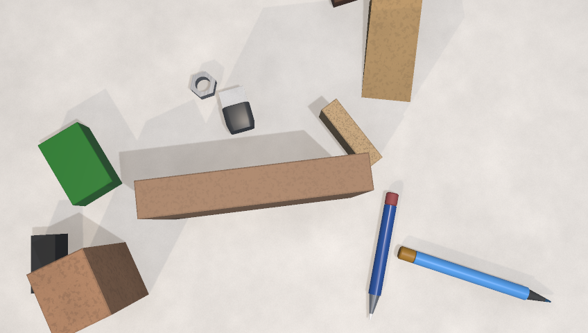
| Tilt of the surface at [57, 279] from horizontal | 0° |
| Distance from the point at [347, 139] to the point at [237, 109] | 9.2cm |
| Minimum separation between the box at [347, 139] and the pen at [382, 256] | 2.6cm |
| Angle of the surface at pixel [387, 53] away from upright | 78° |
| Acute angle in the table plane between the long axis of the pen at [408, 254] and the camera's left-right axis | 18° |
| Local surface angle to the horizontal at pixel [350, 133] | 0° |
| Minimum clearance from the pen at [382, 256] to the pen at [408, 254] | 0.8cm |
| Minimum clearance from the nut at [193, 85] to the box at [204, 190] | 7.4cm |
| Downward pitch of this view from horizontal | 84° |
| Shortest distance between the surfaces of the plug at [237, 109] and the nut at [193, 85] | 0.5cm |
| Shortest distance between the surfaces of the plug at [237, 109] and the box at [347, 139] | 5.4cm |
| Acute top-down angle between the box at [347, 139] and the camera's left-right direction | 52° |
